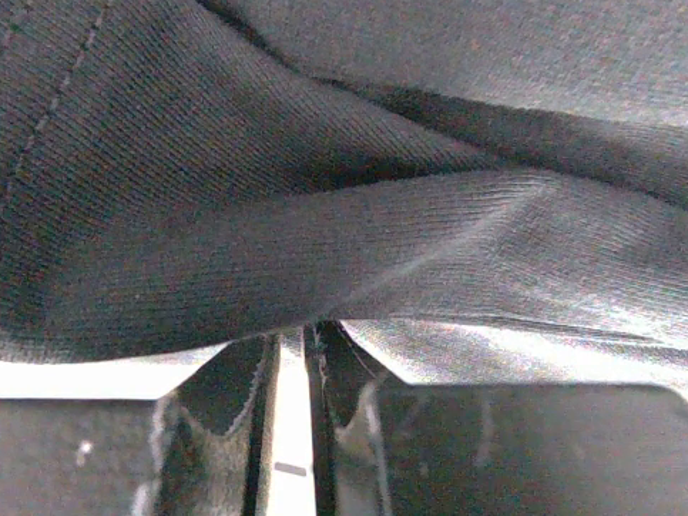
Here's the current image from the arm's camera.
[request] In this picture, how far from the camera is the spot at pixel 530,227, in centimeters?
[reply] 6.3 centimeters, roughly.
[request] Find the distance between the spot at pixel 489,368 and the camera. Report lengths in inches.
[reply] Roughly 4.9 inches from the viewpoint.
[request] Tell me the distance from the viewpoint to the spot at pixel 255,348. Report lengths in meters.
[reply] I'd say 0.103 meters.
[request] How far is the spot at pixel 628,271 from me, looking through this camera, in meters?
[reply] Close to 0.066 meters.
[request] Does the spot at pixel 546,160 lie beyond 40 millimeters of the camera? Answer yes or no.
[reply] Yes.
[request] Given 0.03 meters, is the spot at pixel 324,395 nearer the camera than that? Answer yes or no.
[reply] No.
